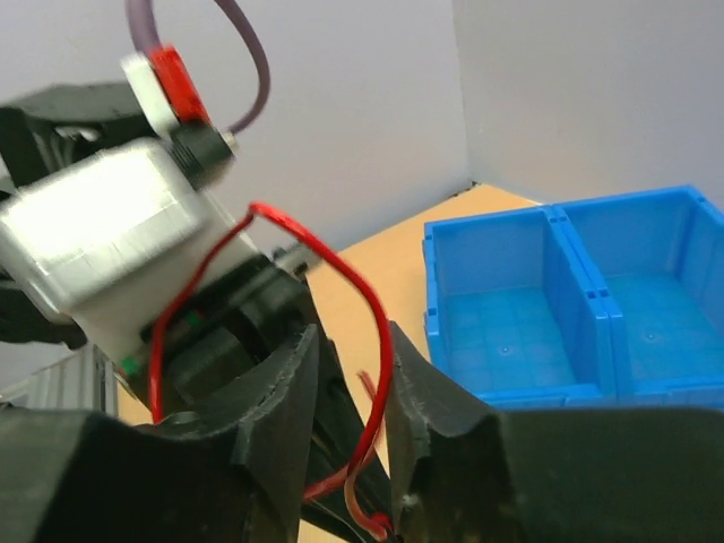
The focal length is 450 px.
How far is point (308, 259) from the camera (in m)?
0.164
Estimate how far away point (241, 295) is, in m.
0.147
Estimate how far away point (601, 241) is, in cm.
53.0
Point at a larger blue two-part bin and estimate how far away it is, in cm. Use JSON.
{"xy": [516, 321], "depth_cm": 53.3}
